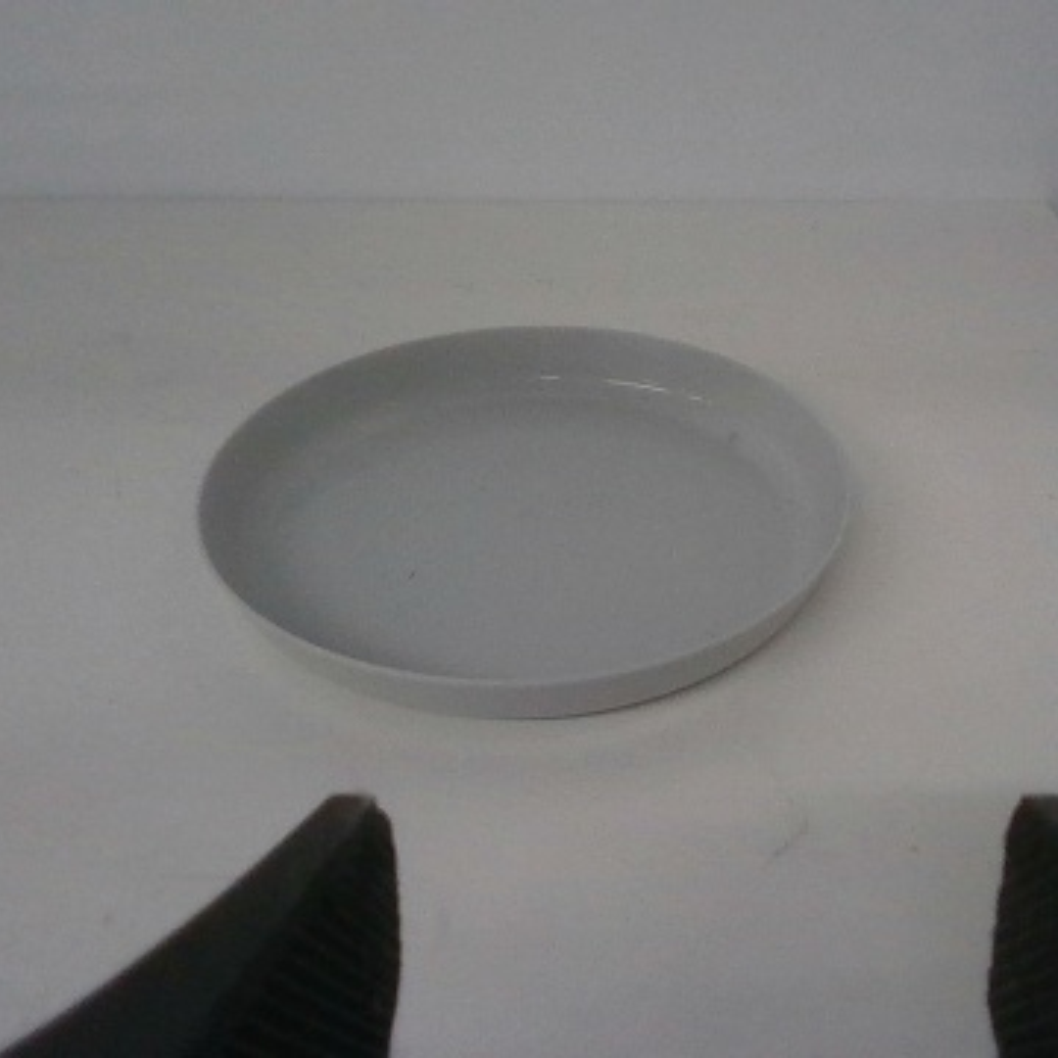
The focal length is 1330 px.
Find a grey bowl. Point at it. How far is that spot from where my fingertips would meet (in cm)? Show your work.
Where the fingertips would meet: pixel (709, 880), depth ≈ 11.9 cm
Grey bowl: pixel (527, 515), depth ≈ 40.8 cm
Forward = object depth - fingertip depth = 40.8 - 11.9 = 28.9 cm
Right of the fingertips ≈ -4.0 cm
Down from the fingertips ≈ -3.5 cm
Total distance = sqrt(forward^2 + right^2 + down^2) = sqrt(28.9^2 + (-4.0)^2 + (-3.5)^2) = 29.4 cm
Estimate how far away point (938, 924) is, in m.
0.288
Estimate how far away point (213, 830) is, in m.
0.308
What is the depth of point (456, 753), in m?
0.329
